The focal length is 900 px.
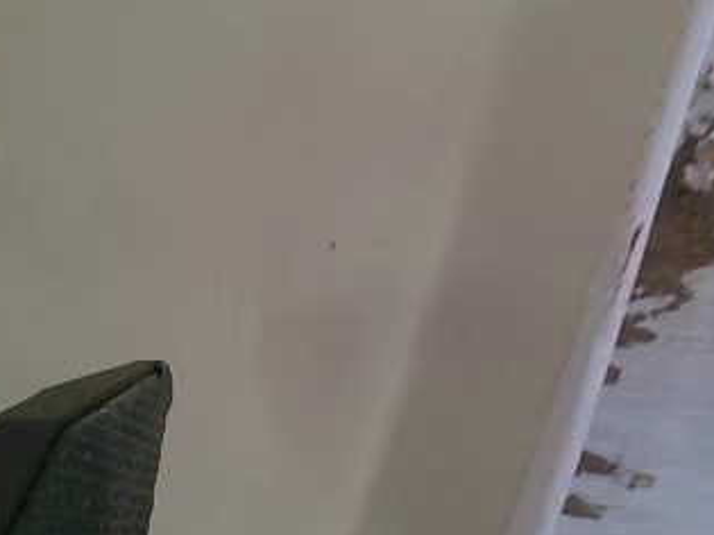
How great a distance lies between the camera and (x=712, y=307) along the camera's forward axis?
0.398 ft

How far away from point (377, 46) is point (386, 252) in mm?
29

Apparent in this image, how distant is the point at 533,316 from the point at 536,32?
3.9 cm

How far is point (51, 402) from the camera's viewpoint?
84 millimetres

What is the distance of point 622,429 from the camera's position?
125mm

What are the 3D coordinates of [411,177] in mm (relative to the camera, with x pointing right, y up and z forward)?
(8, 12, 126)

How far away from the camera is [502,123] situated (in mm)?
125

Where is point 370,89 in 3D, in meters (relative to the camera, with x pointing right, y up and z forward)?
(0.002, 0.025, 0.126)

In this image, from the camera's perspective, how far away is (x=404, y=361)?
12.8cm

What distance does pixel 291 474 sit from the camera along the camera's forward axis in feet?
0.430

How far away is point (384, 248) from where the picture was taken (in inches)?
5.01

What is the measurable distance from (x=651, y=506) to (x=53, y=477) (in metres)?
0.088

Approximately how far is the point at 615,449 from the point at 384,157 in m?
0.053

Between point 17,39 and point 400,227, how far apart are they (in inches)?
2.41

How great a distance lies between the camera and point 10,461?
72 millimetres

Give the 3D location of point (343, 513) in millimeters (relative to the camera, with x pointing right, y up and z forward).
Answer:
(-2, -36, 131)

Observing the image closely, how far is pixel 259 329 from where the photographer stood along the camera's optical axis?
0.130 m

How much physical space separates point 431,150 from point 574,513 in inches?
2.19
